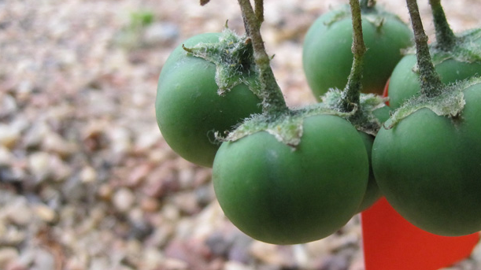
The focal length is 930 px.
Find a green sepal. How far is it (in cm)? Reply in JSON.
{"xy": [281, 123], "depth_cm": 10.5}
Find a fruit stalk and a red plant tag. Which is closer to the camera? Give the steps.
Fruit stalk: at (419, 31), depth ≈ 10.8 cm
Red plant tag: at (404, 249), depth ≈ 13.2 cm
Comparison: 10.8 < 13.2
Answer: fruit stalk
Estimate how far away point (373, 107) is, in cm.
11.5
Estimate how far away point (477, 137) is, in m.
0.104
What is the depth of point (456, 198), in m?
0.104
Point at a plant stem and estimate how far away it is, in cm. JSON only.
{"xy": [252, 30], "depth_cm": 10.4}
